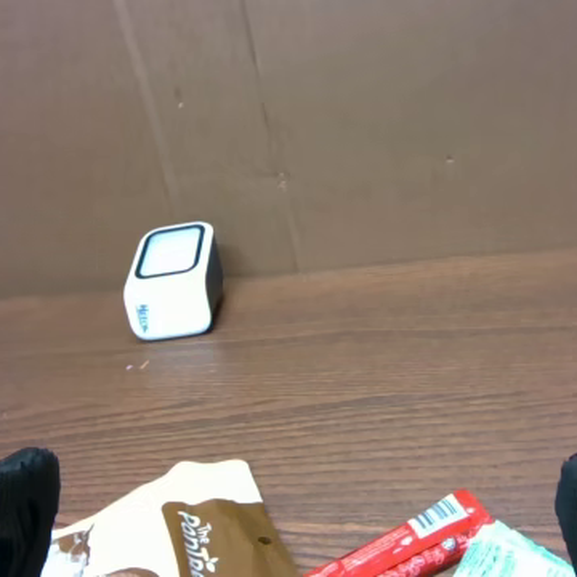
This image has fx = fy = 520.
how much do we translate the arm in the plane at right angles to the fingers to target the packet at pixel (189,526)
A) right 68 mm, down 168 mm
B) left 68 mm, down 168 mm
C) right 68 mm, up 168 mm
D) left 68 mm, up 168 mm
=> B) left 68 mm, down 168 mm
State the up/down offset of the white barcode label at pixel (446,513) from the gripper's pointing line in the gripper's frame.
A) up 165 mm
B) down 165 mm
=> B) down 165 mm
Estimate the distance from the camera to the white barcode label at pixel (446,513).
A) 537 mm
B) 290 mm
=> B) 290 mm
